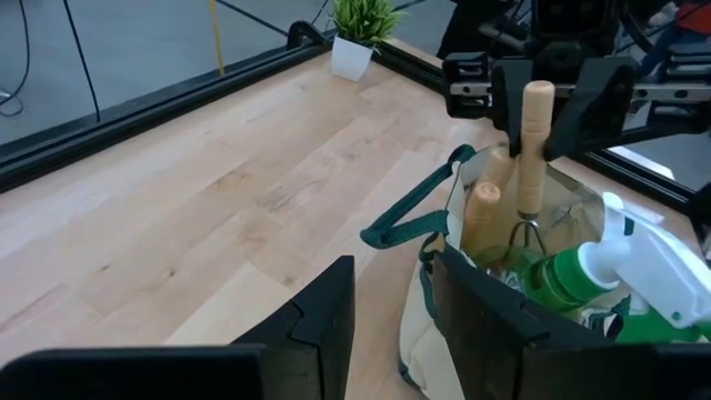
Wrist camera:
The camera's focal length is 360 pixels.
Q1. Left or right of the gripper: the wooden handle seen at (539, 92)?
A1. Right.

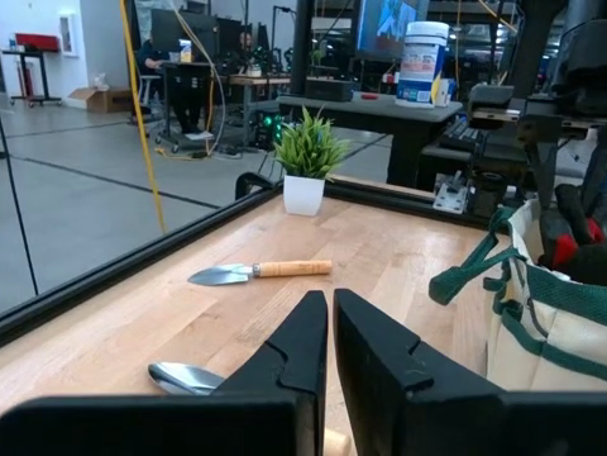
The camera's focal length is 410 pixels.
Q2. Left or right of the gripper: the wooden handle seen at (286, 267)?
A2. Left.

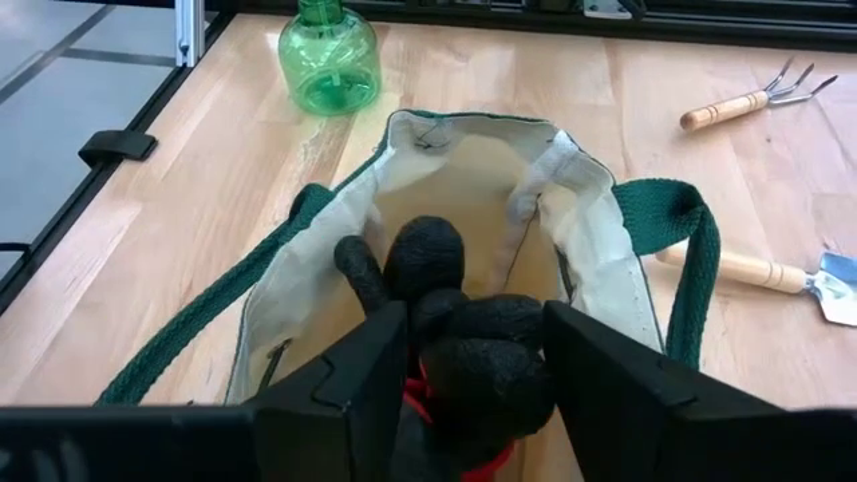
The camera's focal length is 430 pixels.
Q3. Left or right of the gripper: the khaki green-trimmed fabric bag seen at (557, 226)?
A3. Right.

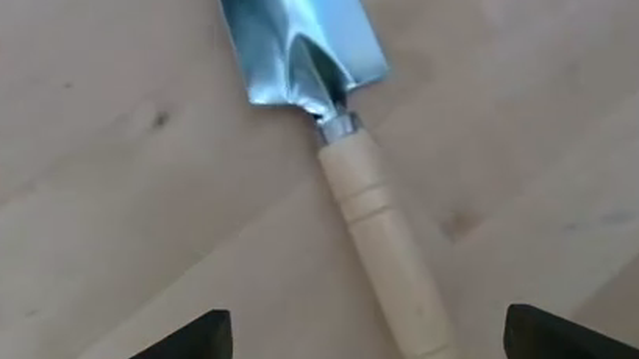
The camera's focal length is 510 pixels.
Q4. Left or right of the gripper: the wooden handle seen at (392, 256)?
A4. Right.

